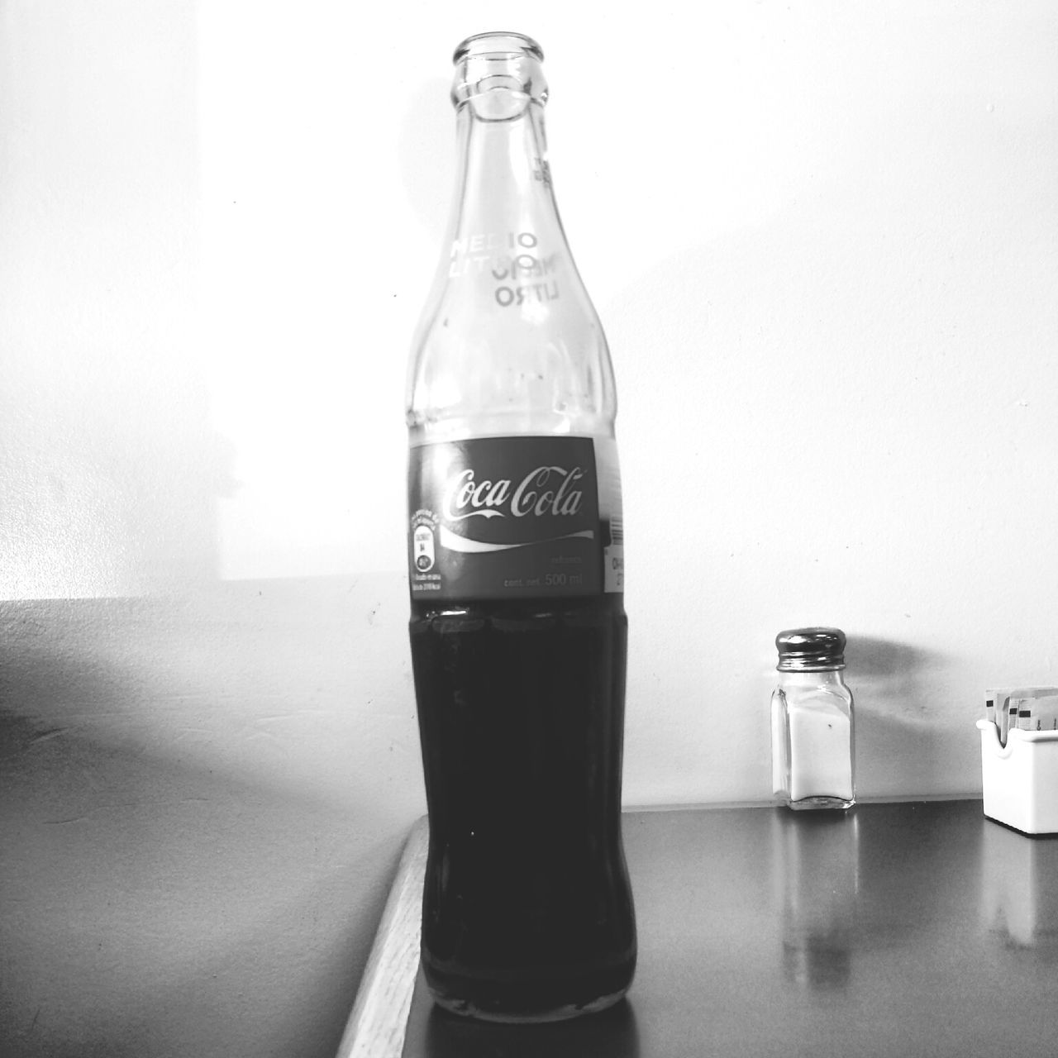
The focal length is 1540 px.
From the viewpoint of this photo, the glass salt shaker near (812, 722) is 75.3 cm away.
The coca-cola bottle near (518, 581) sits 48.4 cm from the camera.
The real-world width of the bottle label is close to 6.3 cm.
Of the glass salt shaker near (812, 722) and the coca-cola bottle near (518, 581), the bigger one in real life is the coca-cola bottle.
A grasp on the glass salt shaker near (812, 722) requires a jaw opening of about 3.9 cm.
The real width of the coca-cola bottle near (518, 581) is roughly 6.7 cm.
